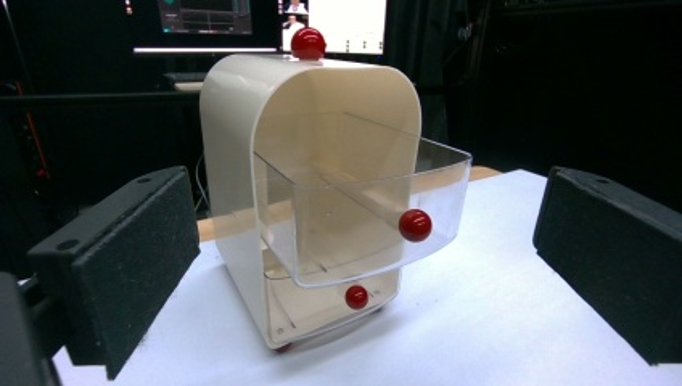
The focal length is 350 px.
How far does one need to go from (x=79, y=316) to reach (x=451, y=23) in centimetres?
301.2

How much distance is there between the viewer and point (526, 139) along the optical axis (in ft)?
4.495

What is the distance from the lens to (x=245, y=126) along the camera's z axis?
0.663 ft

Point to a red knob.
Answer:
(417,225)

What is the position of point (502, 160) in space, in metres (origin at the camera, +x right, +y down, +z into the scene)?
(0.691, -0.143, 1.488)

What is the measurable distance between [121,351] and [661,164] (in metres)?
1.325

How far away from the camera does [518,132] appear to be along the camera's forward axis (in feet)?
4.599

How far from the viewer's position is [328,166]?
1.166 feet

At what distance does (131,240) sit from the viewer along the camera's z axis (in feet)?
0.219

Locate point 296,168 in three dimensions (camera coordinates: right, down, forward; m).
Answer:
(-0.046, -0.026, 0.363)

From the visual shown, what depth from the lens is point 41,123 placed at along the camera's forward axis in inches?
63.40

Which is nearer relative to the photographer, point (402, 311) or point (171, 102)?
point (402, 311)

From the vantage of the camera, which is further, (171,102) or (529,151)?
(529,151)

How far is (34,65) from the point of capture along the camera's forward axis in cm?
151.1

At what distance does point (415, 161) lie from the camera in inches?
10.41

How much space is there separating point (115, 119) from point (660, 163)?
7.106 ft

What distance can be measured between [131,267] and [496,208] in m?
0.545

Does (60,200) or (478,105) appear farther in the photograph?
(60,200)
